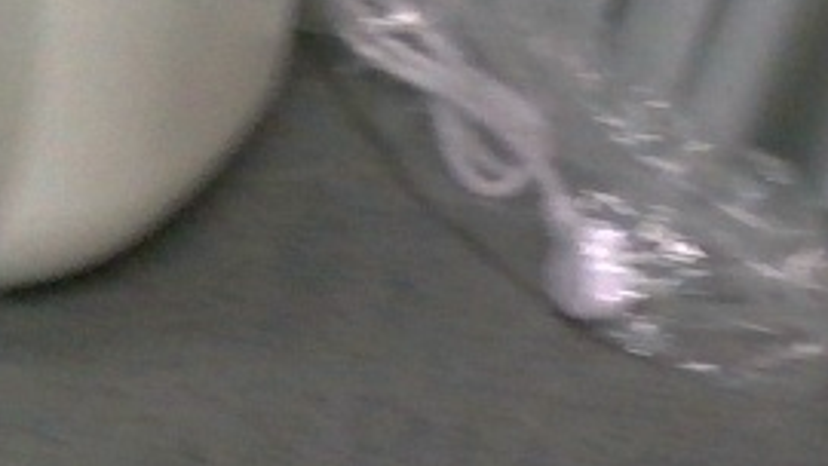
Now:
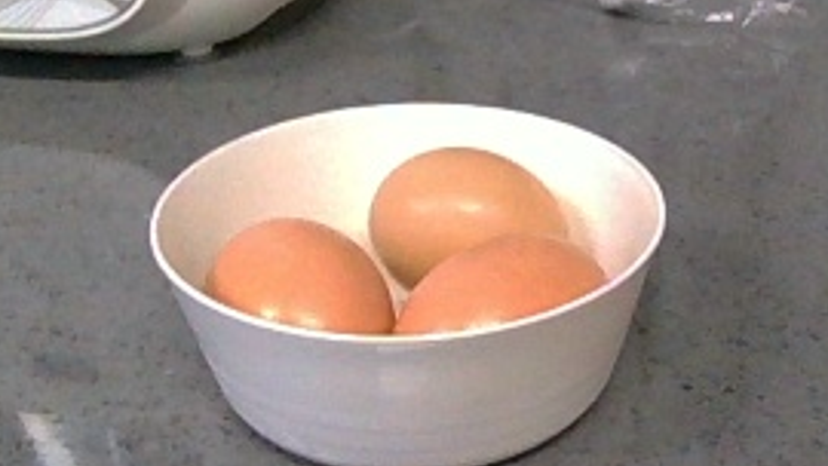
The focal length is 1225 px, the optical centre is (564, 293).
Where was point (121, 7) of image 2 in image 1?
out of view
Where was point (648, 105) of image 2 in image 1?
out of view
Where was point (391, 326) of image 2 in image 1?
out of view
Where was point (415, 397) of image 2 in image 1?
out of view
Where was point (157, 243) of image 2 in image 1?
out of view
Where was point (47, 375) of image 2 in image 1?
out of view
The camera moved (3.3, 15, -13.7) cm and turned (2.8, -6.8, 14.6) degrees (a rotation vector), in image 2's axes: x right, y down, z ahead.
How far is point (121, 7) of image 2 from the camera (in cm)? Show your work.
Match in image 1: out of view, so can't triangulate
Estimated depth ≈ 44.3 cm
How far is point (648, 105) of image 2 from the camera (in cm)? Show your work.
Match in image 1: out of view, so can't triangulate
Estimated depth ≈ 47.0 cm
